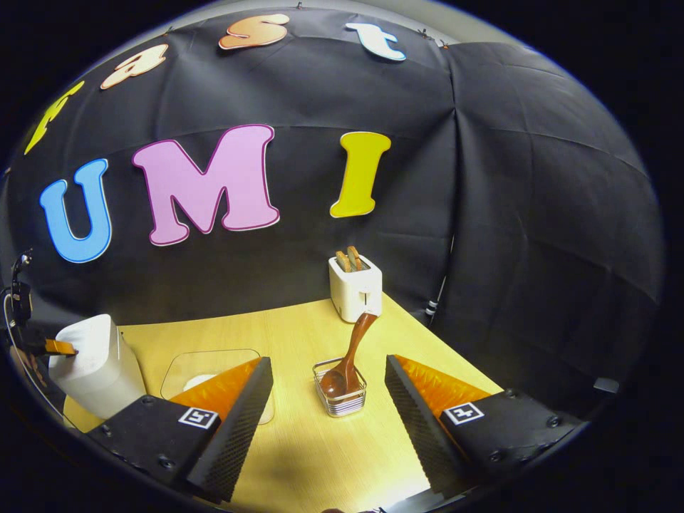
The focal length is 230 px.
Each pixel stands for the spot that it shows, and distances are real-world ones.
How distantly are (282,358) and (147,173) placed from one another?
2.015 ft

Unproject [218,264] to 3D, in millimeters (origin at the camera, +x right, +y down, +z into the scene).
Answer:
(-344, 24, 573)

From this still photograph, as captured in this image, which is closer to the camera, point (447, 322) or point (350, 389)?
point (350, 389)

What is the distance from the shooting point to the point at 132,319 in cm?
51.9

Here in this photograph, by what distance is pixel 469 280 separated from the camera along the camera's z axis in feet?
2.288

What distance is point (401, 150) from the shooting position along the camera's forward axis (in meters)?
0.643

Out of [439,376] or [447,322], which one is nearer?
[439,376]

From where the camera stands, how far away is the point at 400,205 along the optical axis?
0.742 meters

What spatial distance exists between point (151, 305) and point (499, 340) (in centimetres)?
114.8

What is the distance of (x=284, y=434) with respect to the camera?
0.926 ft

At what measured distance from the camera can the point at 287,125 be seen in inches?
18.35

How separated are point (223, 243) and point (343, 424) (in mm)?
559

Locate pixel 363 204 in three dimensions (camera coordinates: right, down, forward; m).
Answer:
(0.067, -0.181, 0.693)

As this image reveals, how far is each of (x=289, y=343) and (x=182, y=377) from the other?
305 millimetres

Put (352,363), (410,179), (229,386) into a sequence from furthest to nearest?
(410,179) → (352,363) → (229,386)

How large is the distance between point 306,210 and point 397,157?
0.352 m

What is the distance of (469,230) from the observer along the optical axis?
2.249ft

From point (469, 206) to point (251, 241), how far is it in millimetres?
700

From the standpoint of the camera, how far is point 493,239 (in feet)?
2.025

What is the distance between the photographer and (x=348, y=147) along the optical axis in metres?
0.569

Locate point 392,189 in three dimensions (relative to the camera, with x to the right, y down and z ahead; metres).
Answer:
(0.170, -0.246, 0.709)

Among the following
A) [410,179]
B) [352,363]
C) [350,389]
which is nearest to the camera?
[350,389]

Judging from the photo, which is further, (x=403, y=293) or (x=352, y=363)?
(x=403, y=293)
